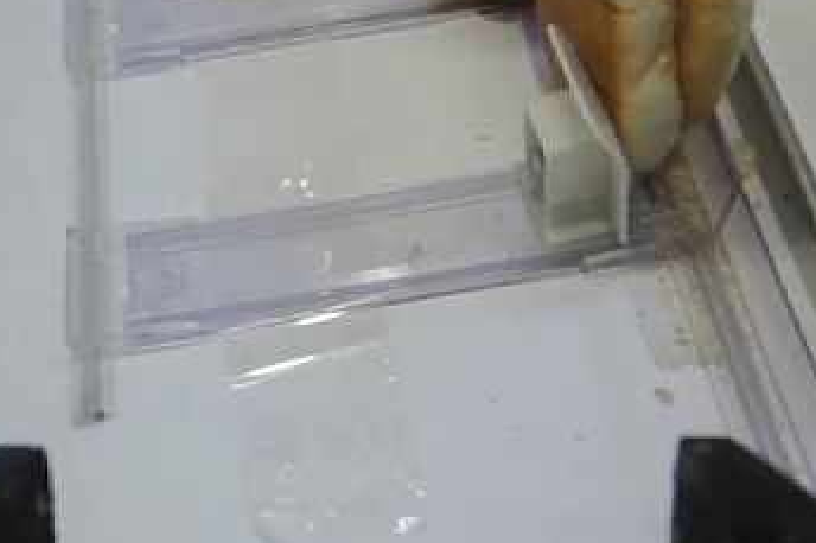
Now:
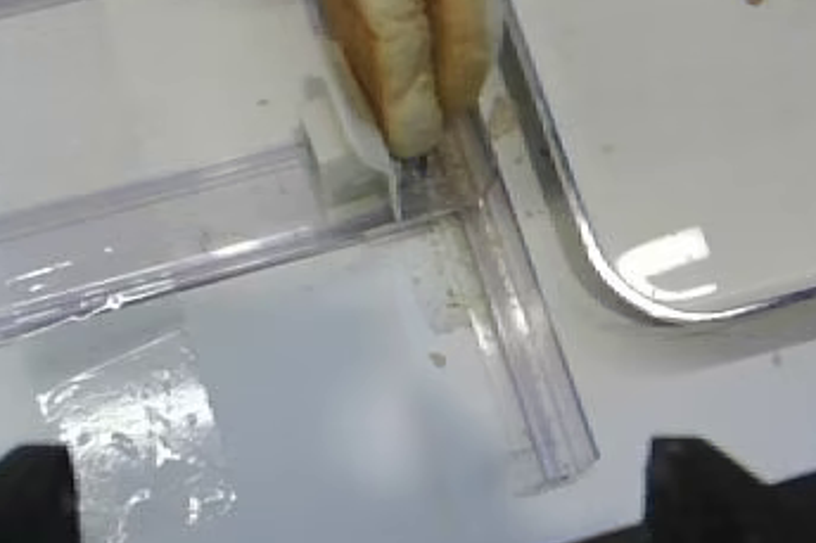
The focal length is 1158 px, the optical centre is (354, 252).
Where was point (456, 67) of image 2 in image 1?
[703, 44]
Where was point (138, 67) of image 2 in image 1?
[362, 100]
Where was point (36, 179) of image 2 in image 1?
[252, 192]
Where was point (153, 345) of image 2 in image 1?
[352, 353]
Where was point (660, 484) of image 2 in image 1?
on the gripper
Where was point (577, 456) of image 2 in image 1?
out of view
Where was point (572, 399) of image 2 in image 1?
out of view
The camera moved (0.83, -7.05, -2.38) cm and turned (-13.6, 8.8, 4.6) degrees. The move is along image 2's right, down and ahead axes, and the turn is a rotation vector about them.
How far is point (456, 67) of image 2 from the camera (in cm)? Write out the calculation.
Match in image 1: (703, 44)
Lens distortion: small
With the camera's turn undone = (703, 44) rotated by (13.6, -8.8, -4.6) degrees = (505, -268)
Shift in y = -268 − 67 = -335 px
Pixels from centre = -268 − 252 = -520 px
Depth = (focal length × move down − pixels from centre × move ahead) ÷ shift = (1158 × (-7.05) − (-520) × (-2.38)) ÷ (-335) = (-8163.9 − 1237.6) ÷ (-335) = -9401.5 ÷ (-335) = 28.1 cm
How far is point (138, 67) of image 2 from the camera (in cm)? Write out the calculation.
Match in image 1: (362, 100)
Lens distortion: small
With the camera's turn undone = (362, 100) rotated by (13.6, -8.8, -4.6) degrees = (152, -191)
Shift in y = -191 − 67 = -258 px
Pixels from centre = -191 − 252 = -443 px
Depth = (focal length × move down − pixels from centre × move ahead) ÷ shift = (1158 × (-7.05) − (-443) × (-2.38)) ÷ (-258) = (-8163.9 − 1054.34) ÷ (-258) = -9218.24 ÷ (-258) = 35.7 cm
